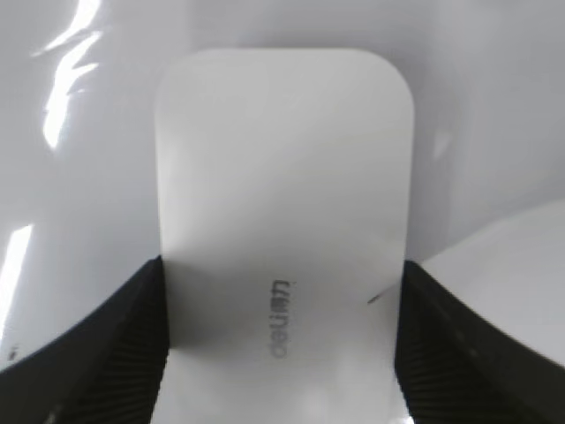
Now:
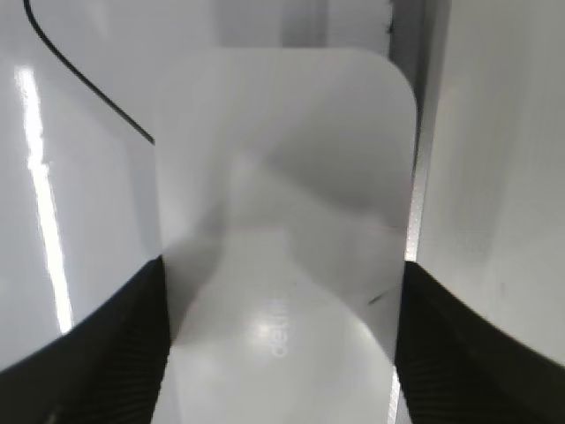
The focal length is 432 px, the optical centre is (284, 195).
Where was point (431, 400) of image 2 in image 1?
on the gripper
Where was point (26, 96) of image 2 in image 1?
out of view
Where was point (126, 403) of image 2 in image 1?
on the gripper
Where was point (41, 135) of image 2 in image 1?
out of view
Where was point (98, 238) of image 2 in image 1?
out of view
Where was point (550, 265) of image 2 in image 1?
out of view
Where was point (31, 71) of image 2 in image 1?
out of view
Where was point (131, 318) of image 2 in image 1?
on the gripper
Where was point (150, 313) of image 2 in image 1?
on the gripper
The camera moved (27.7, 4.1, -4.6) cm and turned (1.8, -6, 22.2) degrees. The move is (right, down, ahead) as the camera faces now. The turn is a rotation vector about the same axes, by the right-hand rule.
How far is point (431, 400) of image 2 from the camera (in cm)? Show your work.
Match in image 1: it moves with the camera, so can't triangulate
Depth ≈ 8.9 cm
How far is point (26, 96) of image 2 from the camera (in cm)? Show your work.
Match in image 1: out of view, so can't triangulate
Depth ≈ 16.0 cm
